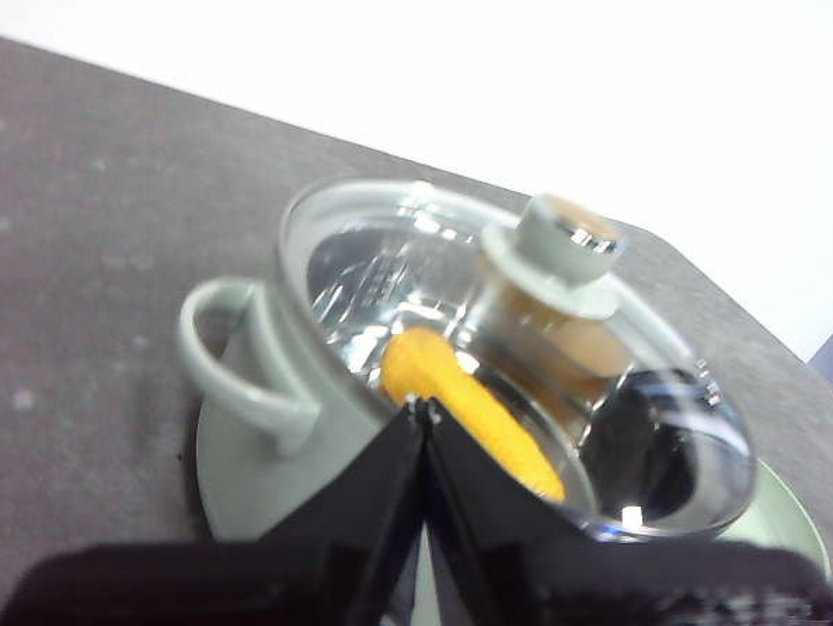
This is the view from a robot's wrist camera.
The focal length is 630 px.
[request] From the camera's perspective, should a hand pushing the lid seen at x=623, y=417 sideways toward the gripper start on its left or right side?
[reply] Right.
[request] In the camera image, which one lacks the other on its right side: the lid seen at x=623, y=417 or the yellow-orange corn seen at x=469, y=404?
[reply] The lid.
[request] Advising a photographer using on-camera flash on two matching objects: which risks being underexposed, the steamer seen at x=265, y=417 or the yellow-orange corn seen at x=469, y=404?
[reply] The yellow-orange corn.
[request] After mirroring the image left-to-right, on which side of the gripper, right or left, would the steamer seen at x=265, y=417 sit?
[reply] Right.
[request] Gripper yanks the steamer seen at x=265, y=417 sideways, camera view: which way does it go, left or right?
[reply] Right.
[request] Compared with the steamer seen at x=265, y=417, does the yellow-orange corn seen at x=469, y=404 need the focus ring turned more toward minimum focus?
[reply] No.
